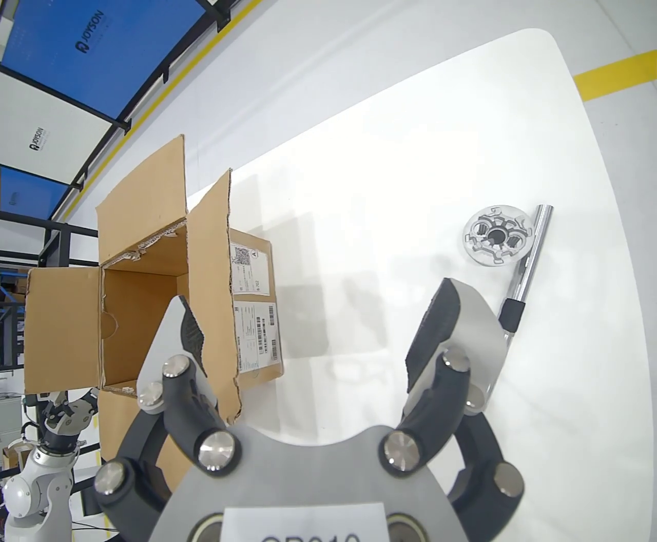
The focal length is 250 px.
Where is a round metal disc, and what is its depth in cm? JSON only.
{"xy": [495, 236], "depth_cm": 23.2}
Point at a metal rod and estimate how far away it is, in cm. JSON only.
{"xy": [523, 267], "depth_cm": 25.7}
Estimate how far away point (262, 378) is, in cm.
36.4
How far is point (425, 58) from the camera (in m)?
0.952
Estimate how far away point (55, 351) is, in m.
0.386
